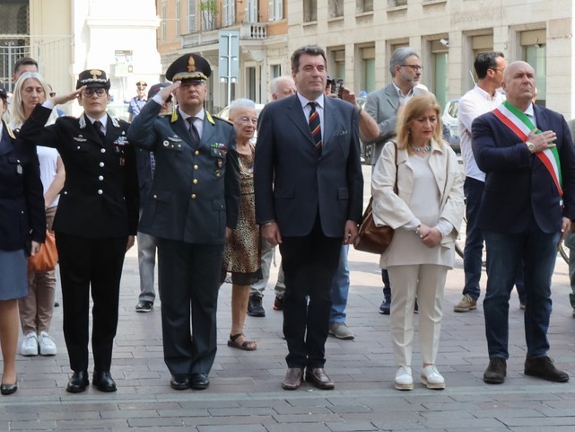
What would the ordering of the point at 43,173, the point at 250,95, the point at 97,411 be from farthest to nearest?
1. the point at 250,95
2. the point at 43,173
3. the point at 97,411

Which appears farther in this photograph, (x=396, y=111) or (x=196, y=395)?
(x=396, y=111)

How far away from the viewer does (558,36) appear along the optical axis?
110ft

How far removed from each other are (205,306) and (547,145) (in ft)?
7.53

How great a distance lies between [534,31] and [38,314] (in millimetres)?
28002

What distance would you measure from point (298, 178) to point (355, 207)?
421mm

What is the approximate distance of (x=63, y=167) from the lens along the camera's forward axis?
849cm

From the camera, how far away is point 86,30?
28.4 m

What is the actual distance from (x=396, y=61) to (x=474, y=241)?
1.68 metres

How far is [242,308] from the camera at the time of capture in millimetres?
9240

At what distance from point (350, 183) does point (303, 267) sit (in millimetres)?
581

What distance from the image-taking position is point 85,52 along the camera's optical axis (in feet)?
92.8

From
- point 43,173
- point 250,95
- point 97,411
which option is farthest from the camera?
point 250,95

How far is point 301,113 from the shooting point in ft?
25.8

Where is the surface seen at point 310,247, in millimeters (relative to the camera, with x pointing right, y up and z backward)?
(141, -191, -7923)

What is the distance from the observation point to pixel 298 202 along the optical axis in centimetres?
777

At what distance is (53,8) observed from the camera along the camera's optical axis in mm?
31056

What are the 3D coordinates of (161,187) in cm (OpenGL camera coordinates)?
(-75, 17, -776)

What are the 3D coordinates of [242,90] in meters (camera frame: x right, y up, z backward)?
(-2.13, 5.96, -61.72)

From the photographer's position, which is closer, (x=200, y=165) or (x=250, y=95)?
(x=200, y=165)

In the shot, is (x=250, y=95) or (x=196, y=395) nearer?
(x=196, y=395)

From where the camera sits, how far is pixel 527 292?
8357 millimetres

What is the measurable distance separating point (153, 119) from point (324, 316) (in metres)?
1.58
